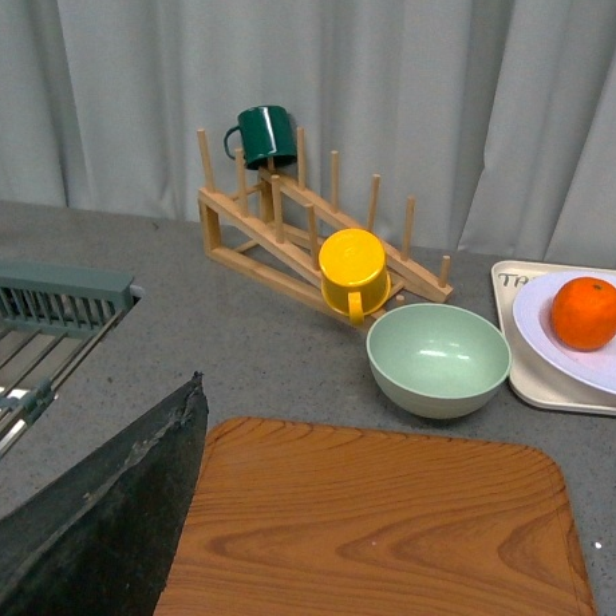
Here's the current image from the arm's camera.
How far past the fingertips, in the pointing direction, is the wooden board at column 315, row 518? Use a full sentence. The fingertips would draw level with the wooden board at column 315, row 518 after a forward move of 18.2 centimeters.
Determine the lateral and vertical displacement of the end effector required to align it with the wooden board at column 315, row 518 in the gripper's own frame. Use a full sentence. The sideways and vertical offset from the gripper's axis to the wooden board at column 315, row 518 is 5.4 centimeters to the left and 26.8 centimeters down.
